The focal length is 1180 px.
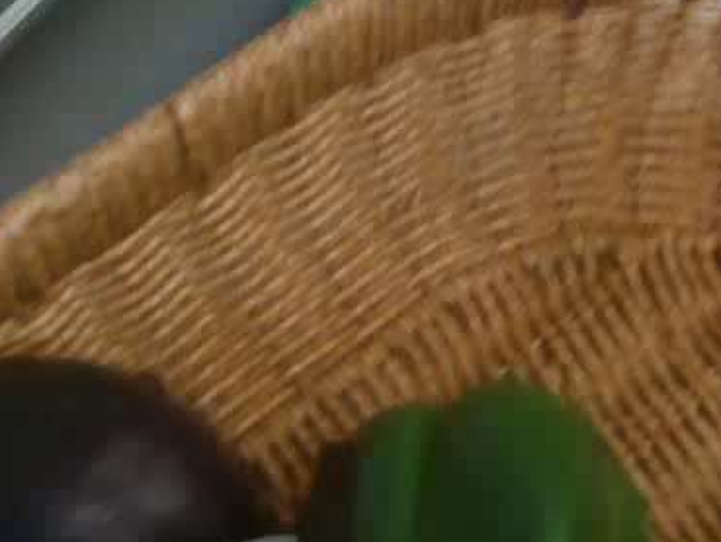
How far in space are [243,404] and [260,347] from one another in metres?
0.013

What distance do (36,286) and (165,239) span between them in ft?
0.088

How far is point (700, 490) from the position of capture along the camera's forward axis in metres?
0.265

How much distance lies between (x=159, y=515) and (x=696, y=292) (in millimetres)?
149

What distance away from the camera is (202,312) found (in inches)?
9.69

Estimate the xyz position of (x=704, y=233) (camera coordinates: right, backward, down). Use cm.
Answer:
(8.5, -28.8, -0.9)

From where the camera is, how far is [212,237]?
24.1cm

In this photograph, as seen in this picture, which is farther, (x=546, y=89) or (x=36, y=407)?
(x=546, y=89)

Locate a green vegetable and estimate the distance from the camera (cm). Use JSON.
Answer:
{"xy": [512, 515], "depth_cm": 20.6}

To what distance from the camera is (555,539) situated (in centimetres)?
20.1

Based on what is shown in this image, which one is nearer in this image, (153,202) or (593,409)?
(153,202)

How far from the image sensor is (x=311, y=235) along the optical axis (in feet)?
0.843

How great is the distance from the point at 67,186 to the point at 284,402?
7.4 cm

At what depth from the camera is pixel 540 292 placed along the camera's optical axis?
28.2 cm

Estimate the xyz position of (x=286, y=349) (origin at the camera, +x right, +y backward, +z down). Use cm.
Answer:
(-1.6, -25.9, 1.7)

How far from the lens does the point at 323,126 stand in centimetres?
24.6

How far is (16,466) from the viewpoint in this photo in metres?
0.194
